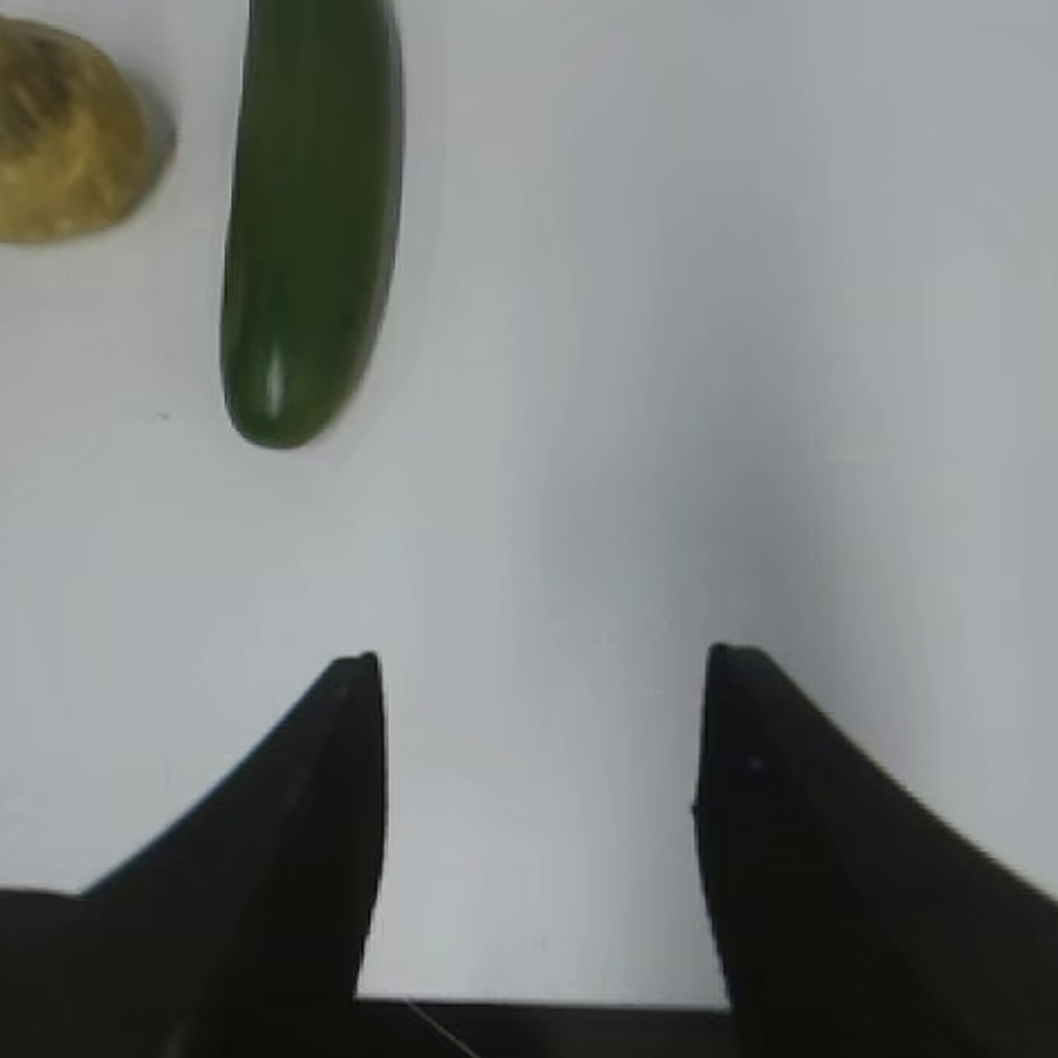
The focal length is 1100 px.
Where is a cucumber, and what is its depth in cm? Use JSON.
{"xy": [320, 113], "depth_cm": 33.9}
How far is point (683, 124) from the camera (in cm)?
37.5
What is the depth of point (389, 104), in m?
0.359
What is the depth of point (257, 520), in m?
0.346
